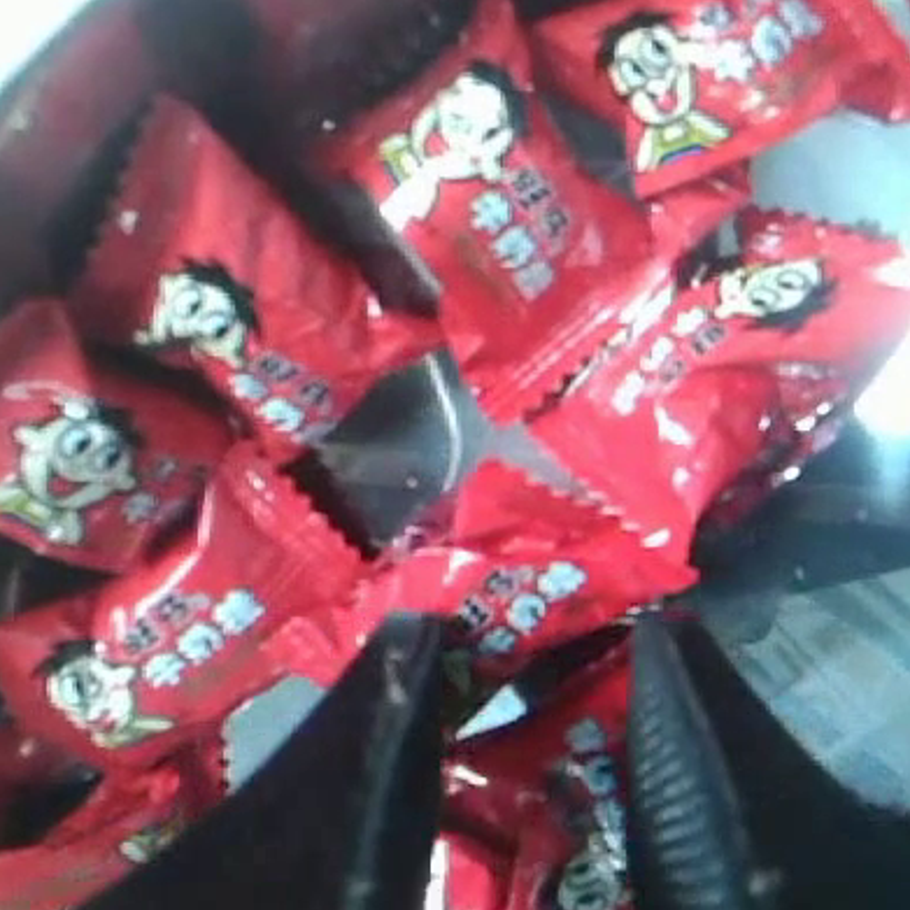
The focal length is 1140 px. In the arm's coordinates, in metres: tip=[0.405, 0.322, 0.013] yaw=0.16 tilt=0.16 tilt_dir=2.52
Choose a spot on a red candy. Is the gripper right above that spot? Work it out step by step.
Red candy: at (720, 57)
Spot straight below the gripper: (543, 688)
Error right in the image ≈ 0.015 m
Error up in the image ≈ 0.066 m
Image right, in the arm's axes = (cos(yaw), sin(yaw)) = (cos(0.16), sin(0.16)) = (0.987, 0.159)
Image up, in the arm's axes = (-sin(yaw), cos(yaw)) = (-0.159, 0.987)
Move = error right * image right + error up * image up = 0.015 * (0.987, 0.159) + 0.066 * (-0.159, 0.987) = (0.004, 0.068) m
Target = tip + move = (0.405, 0.322) + (0.004, 0.068) = (0.409, 0.390) m
Length of the move = sqrt(0.004^2 + 0.068^2) = 0.068 m
Lined up (within 0.02 m)? 0.068 >= 0.02, so no
